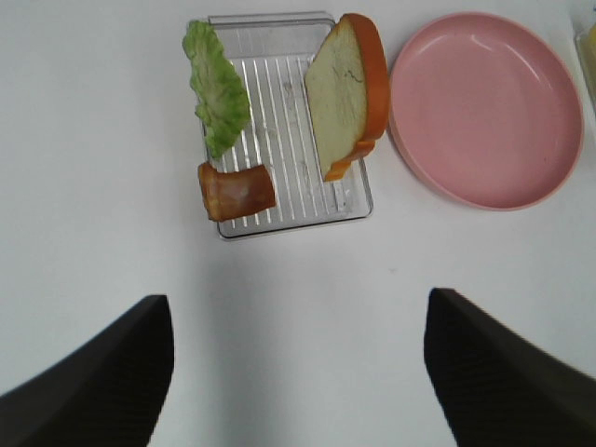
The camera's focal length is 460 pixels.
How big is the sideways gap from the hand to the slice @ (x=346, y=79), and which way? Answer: From here, 4.2 centimetres to the right.
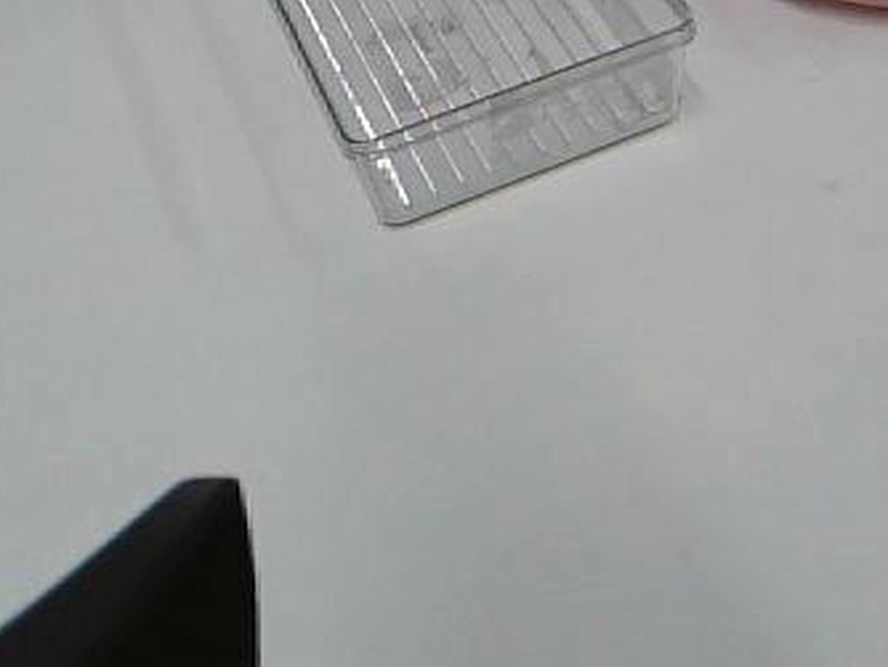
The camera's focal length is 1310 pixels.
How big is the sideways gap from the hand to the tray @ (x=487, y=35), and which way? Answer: From here, 3.0 centimetres to the left.
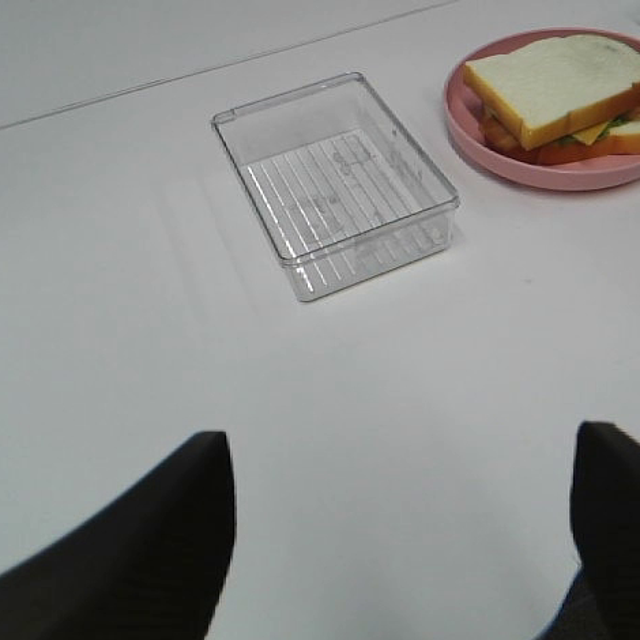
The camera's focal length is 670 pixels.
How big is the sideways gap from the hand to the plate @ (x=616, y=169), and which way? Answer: From here, 17.0 centimetres to the right.
